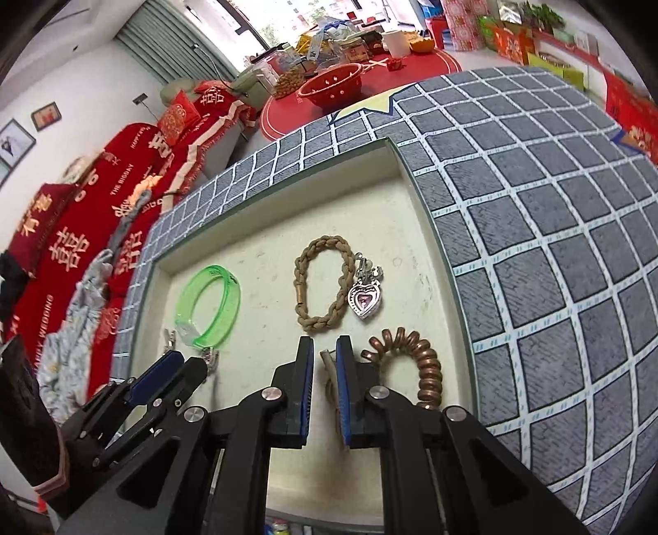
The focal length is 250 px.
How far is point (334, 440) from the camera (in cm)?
11.4
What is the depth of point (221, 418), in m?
0.065
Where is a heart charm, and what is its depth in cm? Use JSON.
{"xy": [364, 298], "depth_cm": 13.8}
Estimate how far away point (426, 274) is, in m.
0.132
